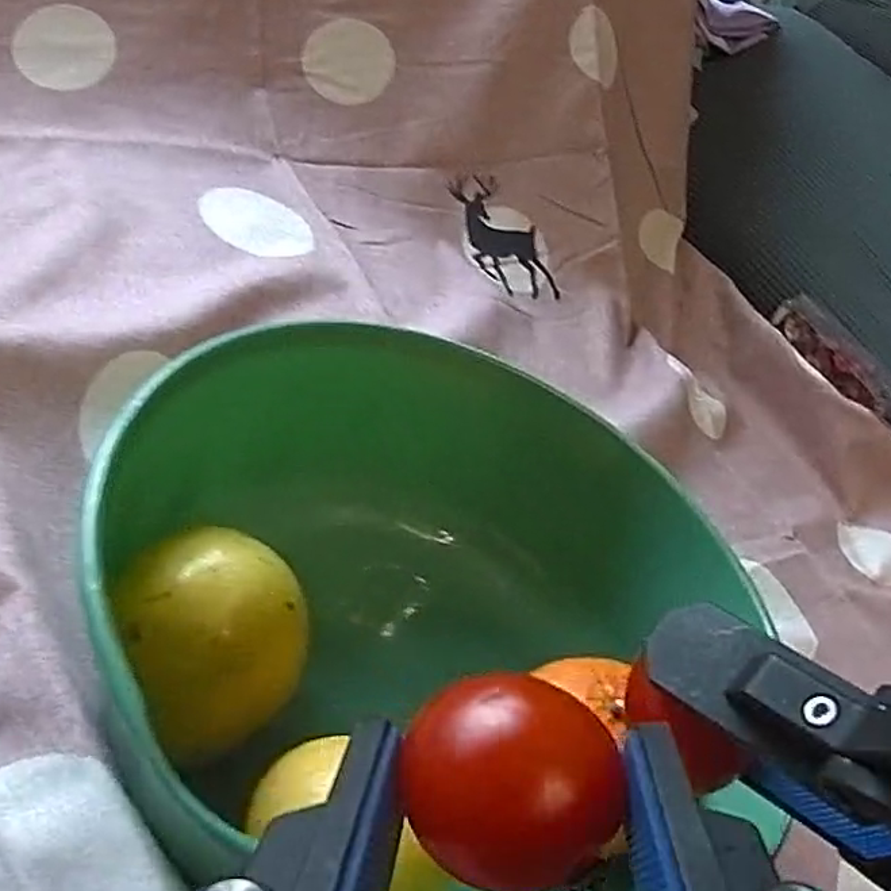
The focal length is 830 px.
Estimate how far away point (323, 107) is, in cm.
49.4
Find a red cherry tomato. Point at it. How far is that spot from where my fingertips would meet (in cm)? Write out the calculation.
Where the fingertips would meet: at (521, 754), depth: about 13.1 cm
Red cherry tomato: at (509, 767), depth: about 11.0 cm
Ahead = object depth - fingertip depth = 11.0 - 13.1 = -2.1 cm
Right of the fingertips: about -0.2 cm
Down from the fingertips: about -0.4 cm
Straight-line distance = sqrt(ahead^2 + right^2 + down^2) = sqrt((-2.1)^2 + (-0.2)^2 + (-0.4)^2) = 2.1 cm
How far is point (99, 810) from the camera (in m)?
0.159
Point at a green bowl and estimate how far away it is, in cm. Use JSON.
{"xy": [464, 523], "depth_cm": 30.4}
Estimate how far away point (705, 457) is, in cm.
53.2
